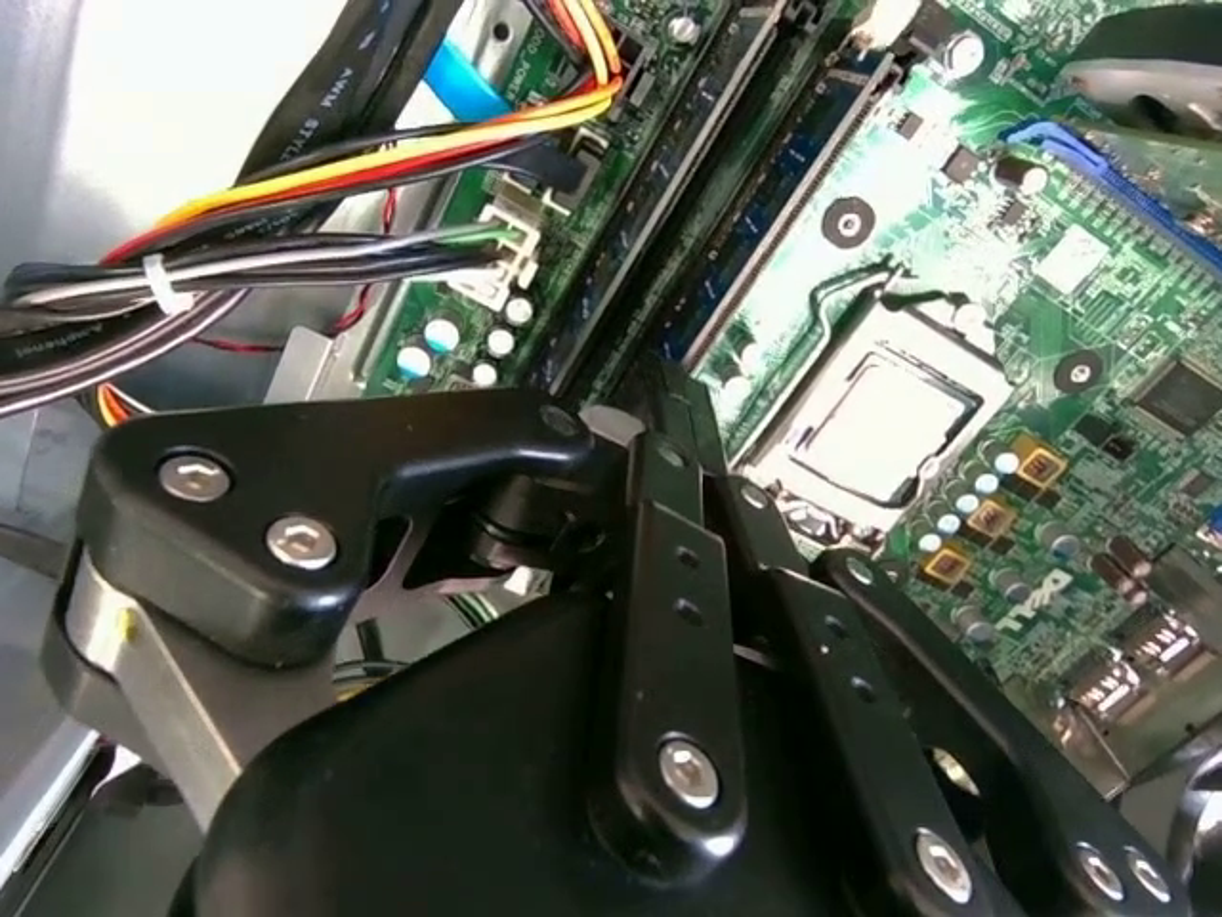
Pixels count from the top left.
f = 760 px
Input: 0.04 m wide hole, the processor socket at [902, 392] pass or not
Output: no
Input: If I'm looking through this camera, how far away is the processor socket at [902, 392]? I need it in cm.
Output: 18.5 cm
